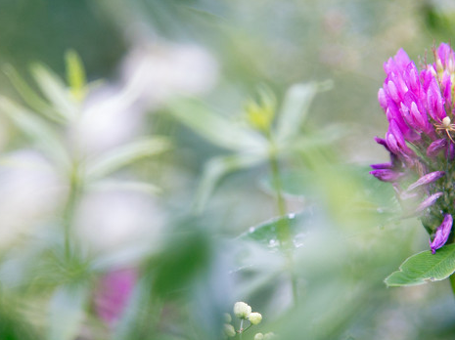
distance from camera to the clover flower head (centimeters): 12
